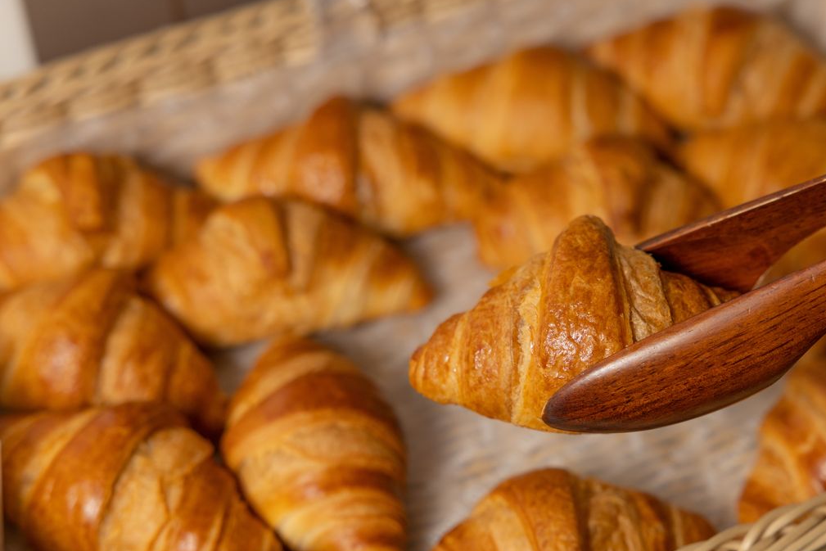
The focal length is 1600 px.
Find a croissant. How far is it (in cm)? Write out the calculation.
Location: (551, 325)
Endpoints: (418, 390), (689, 278)
Size in the image = √((689 − 418)² + (390 − 278)²) = 293 px
True size ≈ 9.0 cm
Distance from the camera = focal length × true size ÷ size in the image = 1600 × 9.0 ÷ 293 = 49.1 cm
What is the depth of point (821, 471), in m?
0.588
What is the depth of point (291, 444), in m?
0.592
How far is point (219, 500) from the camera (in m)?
0.583
